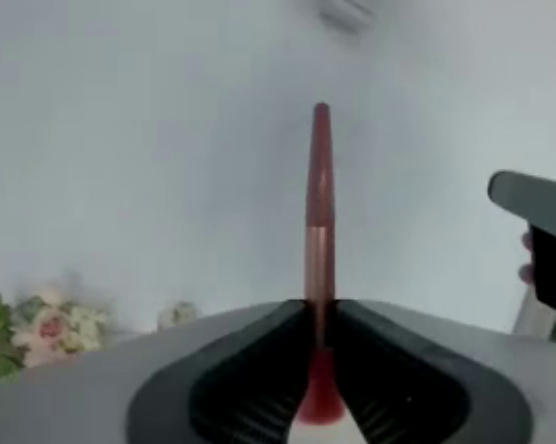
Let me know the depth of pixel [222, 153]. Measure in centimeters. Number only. 42.5
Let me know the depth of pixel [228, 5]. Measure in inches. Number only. 14.1
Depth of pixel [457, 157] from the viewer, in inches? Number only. 24.1
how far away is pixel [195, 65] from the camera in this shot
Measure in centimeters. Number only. 37.2
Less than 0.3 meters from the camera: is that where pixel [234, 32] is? No.
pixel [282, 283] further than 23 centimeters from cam Yes.
